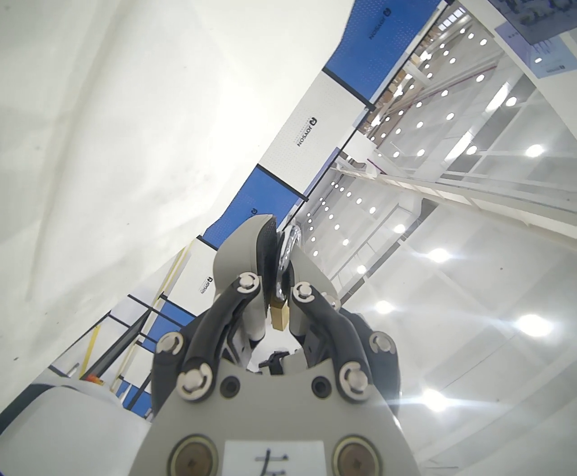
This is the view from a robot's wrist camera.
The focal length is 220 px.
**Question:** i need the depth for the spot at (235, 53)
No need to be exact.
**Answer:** Approximately 6 inches.

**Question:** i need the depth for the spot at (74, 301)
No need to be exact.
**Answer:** Approximately 7 inches.

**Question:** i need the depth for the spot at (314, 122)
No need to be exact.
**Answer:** Approximately 112 inches.

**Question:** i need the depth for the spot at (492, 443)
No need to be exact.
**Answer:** Approximately 179 inches.

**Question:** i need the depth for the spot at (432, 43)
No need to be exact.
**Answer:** Approximately 426 inches.

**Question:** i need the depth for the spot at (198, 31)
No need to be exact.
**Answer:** Approximately 4 inches.

